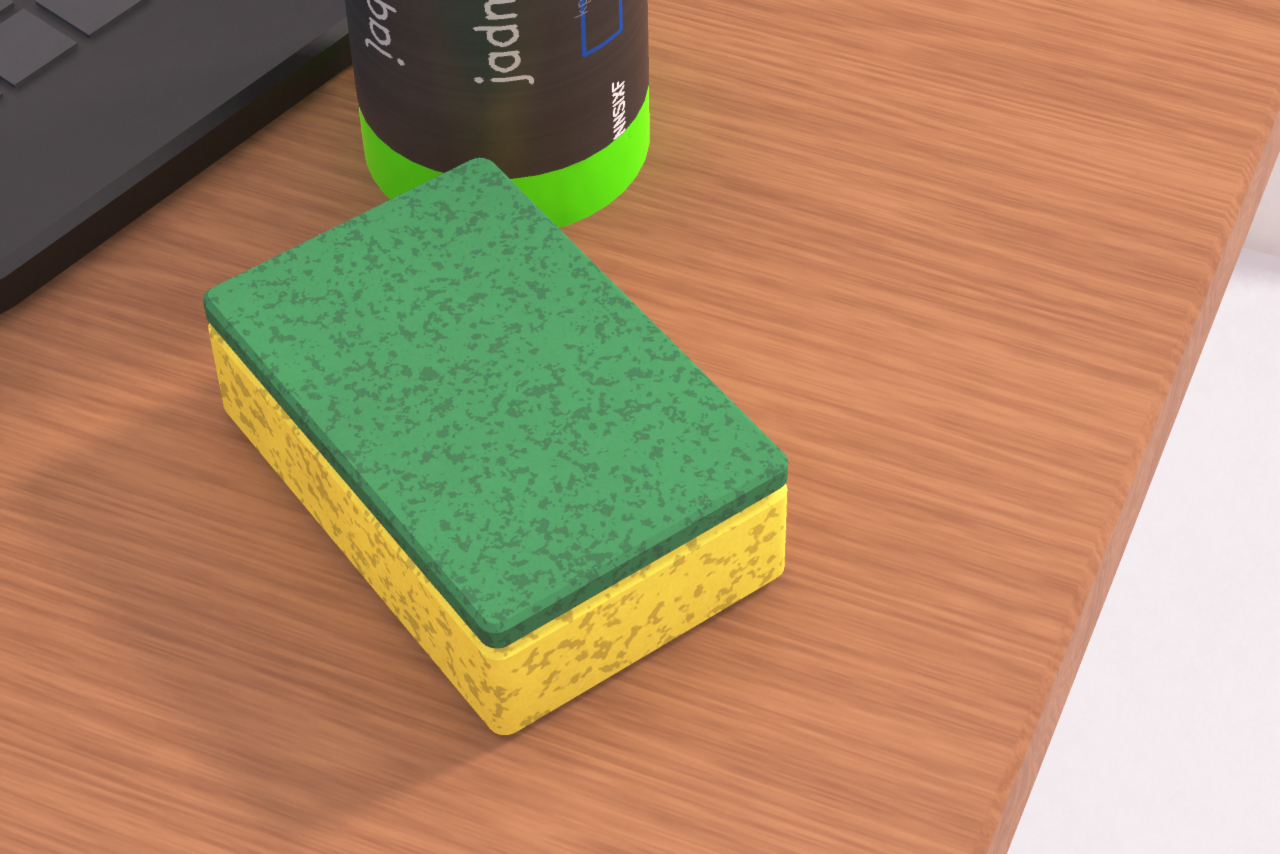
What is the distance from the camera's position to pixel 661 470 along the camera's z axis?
43.7 cm

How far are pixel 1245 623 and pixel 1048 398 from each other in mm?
843

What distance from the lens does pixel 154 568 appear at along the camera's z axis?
0.464 m

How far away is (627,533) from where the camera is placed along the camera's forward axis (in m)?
0.429

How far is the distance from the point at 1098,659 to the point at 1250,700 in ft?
0.236

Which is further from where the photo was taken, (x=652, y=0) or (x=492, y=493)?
(x=652, y=0)

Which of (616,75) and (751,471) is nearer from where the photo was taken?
(751,471)

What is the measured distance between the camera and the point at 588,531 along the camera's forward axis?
429 mm

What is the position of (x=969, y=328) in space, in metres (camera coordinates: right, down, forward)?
(0.060, -0.018, 0.498)

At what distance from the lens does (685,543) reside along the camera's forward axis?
1.430 feet

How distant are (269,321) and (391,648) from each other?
2.32 inches

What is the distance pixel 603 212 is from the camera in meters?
0.519

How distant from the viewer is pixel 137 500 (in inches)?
18.66

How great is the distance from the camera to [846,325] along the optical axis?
499 millimetres

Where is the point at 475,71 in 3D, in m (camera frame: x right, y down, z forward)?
(-0.029, -0.063, 0.484)

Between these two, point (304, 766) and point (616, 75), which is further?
point (616, 75)

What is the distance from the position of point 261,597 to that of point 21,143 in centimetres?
11.3
